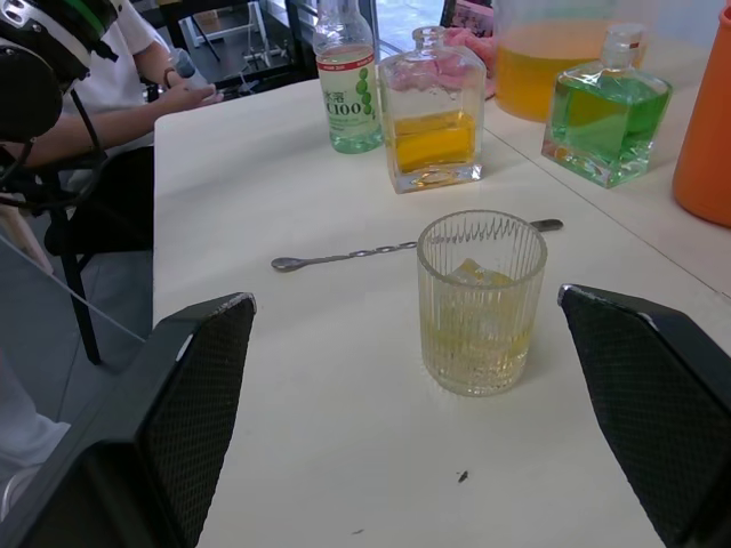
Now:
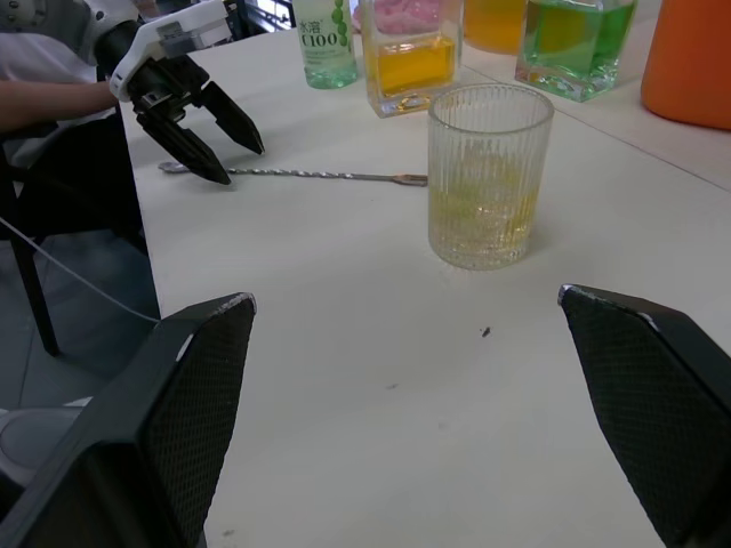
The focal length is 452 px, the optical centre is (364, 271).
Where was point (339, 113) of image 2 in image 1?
[358, 184]
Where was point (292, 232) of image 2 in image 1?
[291, 328]
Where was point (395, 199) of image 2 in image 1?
[398, 296]
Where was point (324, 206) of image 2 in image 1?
[327, 298]
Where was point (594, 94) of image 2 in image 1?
[623, 179]
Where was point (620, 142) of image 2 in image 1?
[644, 240]
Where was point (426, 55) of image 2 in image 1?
[447, 132]
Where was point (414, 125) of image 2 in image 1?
[431, 202]
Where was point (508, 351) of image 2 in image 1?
[485, 501]
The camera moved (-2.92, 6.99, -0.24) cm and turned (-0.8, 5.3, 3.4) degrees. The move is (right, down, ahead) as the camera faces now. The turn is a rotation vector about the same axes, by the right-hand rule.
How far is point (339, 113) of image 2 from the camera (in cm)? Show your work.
In image 1: (358, 184)
Lens distortion: small
Corrected for the turn = (358, 184) rotated by (0.8, -5.3, -3.4) degrees = (311, 179)
Disparity in y = 179 − 113 = 66 px
Pixels from centre = 179 − 271 = -92 px
Depth = (focal length × move down − pixels from centre × move ahead) ÷ disparity = (452 × 6.99 − (-92) × (-0.24)) ÷ 66 = (3159.48 − 22.08) ÷ 66 = 3137.4 ÷ 66 = 47.5 cm
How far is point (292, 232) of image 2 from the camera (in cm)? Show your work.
In image 1: (291, 328)
Lens distortion: small
Corrected for the turn = (291, 328) rotated by (0.8, -5.3, -3.4) degrees = (251, 328)
Disparity in y = 328 − 232 = 96 px
Pixels from centre = 328 − 271 = 57 px
Depth = (focal length × move down − pixels from centre × move ahead) ÷ disparity = (452 × 6.99 − 57 × (-0.24)) ÷ 96 = (3159.48 − (-13.68)) ÷ 96 = 3173.16 ÷ 96 = 33.1 cm
